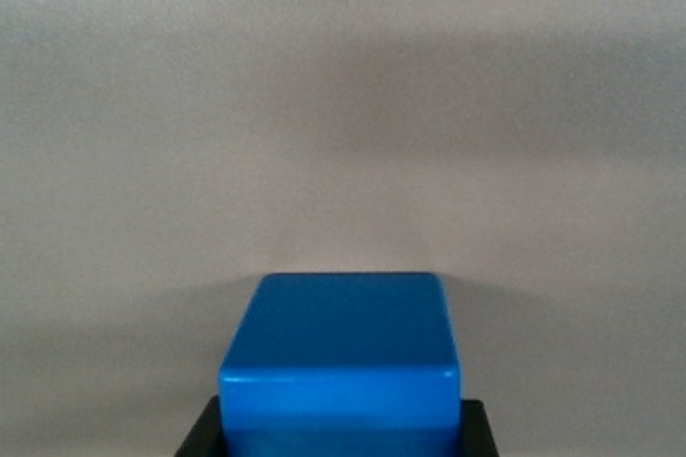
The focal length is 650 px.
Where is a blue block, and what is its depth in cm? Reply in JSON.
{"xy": [340, 374], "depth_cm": 13.1}
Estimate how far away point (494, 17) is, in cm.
15.4
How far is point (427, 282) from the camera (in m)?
0.166
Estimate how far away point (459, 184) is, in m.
0.166
